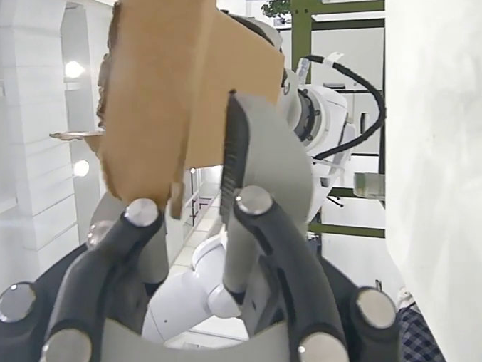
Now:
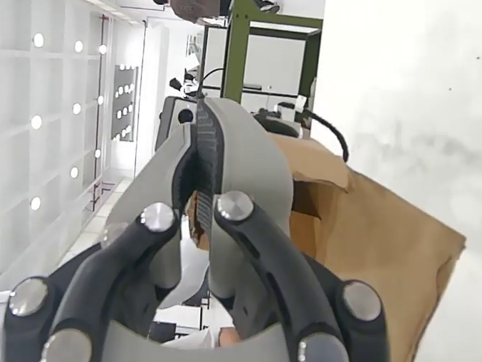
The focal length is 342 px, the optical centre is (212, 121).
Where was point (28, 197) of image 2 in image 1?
hidden
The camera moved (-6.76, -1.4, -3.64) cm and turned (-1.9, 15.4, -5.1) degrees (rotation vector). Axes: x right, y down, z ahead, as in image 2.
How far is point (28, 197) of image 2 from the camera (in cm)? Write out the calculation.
Match in image 1: hidden, so can't triangulate
Depth: about 529.8 cm
